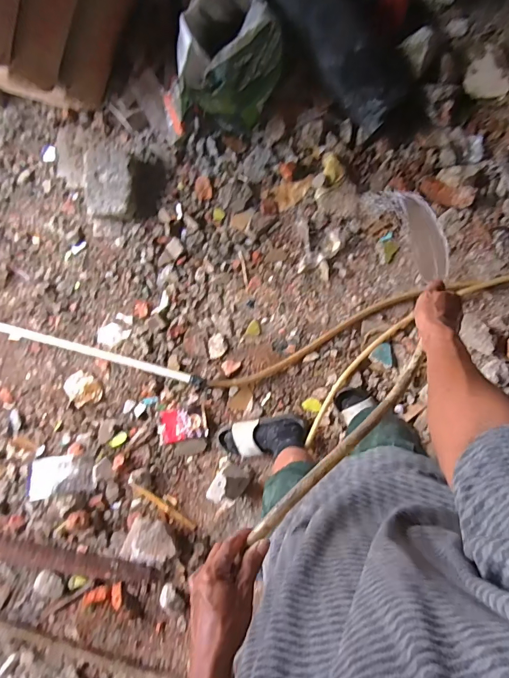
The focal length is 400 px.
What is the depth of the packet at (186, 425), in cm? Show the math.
Endpoints: (157, 428), (208, 428)
Real span: about 16.4 cm
Span in pixels = 208 - 157 = 51 px
Depth = focal length * real span / span in pixels = 400 * 16.4 / 51 = 128.6 cm
